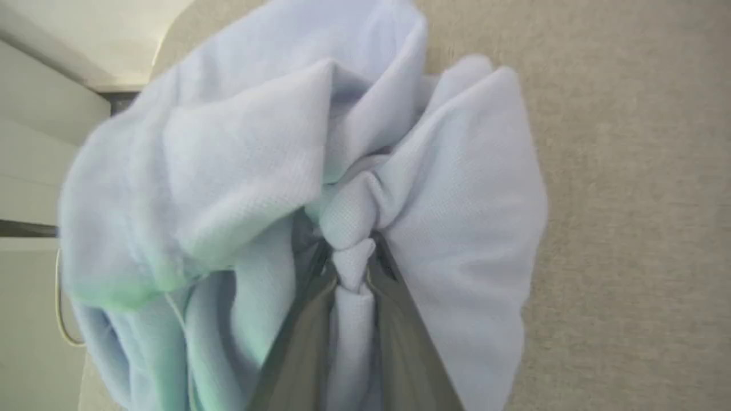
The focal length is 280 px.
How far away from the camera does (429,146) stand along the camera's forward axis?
3.95 inches

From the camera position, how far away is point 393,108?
103mm

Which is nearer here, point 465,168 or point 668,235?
point 465,168

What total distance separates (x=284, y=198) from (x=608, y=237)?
138 mm

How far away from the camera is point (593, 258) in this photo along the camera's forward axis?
0.120m

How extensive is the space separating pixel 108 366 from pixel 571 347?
17.8cm

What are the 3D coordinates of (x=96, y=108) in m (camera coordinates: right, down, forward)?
(-0.600, -0.206, 0.612)

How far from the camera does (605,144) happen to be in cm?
13.3

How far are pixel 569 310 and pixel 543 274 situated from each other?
0.66 inches

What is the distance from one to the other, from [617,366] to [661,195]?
0.078 m

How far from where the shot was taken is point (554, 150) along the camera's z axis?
0.136 metres

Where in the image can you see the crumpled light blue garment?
(457, 200)

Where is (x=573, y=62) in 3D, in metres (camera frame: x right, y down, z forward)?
(0.116, -0.076, 0.151)

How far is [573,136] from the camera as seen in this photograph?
0.137 meters

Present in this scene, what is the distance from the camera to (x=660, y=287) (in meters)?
0.111

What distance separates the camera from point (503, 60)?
0.155 meters

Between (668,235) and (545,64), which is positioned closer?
(668,235)

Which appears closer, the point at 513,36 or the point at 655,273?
the point at 655,273
